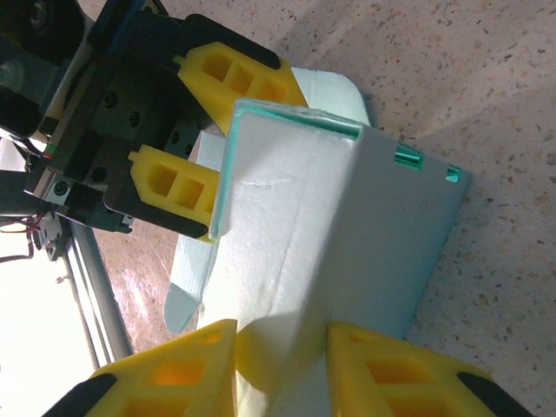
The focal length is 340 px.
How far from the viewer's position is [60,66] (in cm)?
12.1

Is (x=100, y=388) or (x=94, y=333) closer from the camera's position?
(x=100, y=388)

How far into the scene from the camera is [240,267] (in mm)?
95

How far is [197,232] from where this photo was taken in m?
0.120

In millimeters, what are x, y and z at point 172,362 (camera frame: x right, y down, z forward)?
(-23, 32, 72)

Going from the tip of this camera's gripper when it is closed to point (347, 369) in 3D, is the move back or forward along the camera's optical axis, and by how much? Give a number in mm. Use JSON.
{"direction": "back", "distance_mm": 27}

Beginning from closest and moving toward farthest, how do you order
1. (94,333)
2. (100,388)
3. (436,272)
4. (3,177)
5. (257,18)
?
(100,388) < (436,272) < (257,18) < (94,333) < (3,177)

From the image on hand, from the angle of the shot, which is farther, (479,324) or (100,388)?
(479,324)

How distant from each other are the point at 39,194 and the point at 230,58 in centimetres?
8.9

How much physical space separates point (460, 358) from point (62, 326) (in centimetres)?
50.7

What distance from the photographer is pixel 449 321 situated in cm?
14.9

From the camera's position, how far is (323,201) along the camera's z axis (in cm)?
7.8

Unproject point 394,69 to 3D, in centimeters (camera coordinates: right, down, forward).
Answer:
(5.7, -7.0, 16.6)

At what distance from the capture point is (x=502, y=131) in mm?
137

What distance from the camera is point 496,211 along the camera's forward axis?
138 mm

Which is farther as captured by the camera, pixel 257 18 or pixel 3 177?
pixel 3 177

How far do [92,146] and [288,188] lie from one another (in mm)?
87

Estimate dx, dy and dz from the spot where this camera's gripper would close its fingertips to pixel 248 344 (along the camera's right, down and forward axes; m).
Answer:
(-0.009, 0.001, -0.003)

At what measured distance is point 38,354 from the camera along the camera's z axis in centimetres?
54.0

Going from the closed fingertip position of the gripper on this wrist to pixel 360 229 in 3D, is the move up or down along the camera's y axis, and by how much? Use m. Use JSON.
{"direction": "up", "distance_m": 0.030}

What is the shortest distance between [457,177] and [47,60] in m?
0.152

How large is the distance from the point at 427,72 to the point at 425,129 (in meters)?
0.026

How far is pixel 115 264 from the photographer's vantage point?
35.9 centimetres

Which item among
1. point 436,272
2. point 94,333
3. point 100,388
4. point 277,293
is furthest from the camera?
point 94,333

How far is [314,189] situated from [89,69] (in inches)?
4.12

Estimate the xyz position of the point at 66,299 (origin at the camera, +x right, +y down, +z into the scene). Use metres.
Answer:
(-0.288, 0.118, 0.456)

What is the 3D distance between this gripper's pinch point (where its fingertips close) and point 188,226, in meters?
0.052
